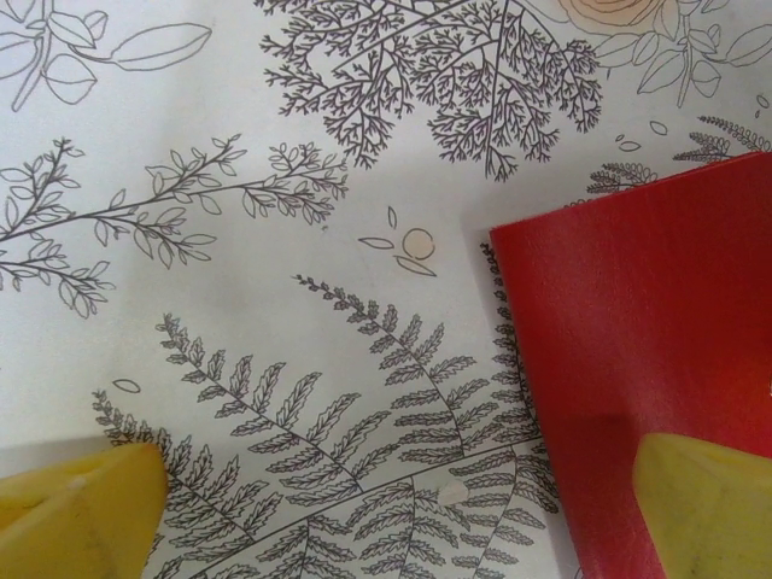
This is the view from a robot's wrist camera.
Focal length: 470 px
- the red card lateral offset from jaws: right: 5 cm
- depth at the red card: 10 cm
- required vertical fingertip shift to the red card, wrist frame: up: 3 cm
